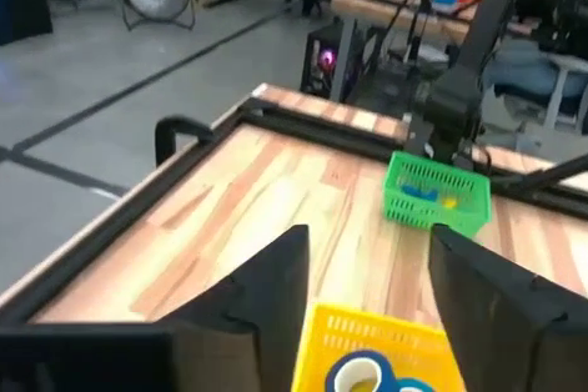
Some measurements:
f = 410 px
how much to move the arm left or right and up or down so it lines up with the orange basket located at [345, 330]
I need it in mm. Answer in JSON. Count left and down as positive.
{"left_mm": 1, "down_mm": 221}
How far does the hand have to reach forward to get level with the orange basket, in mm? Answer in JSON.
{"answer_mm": 216}
